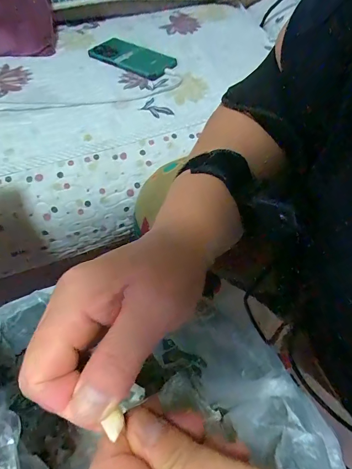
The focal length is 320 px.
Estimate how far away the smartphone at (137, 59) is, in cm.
59.3
